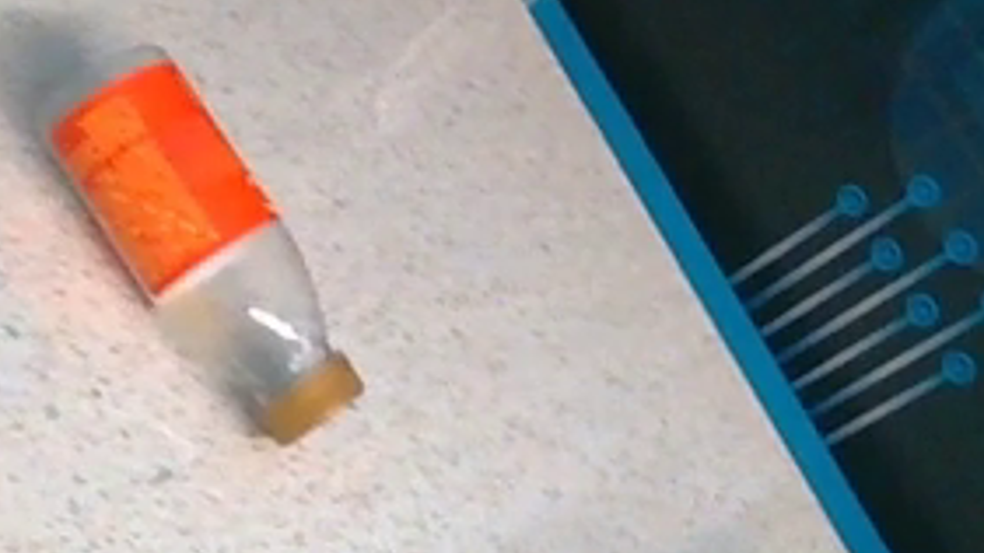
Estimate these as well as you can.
Does the small bottle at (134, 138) have a width larger than 3.6 cm? yes
To place the small bottle at the horizontal centre of the image, should we move it left or right? right
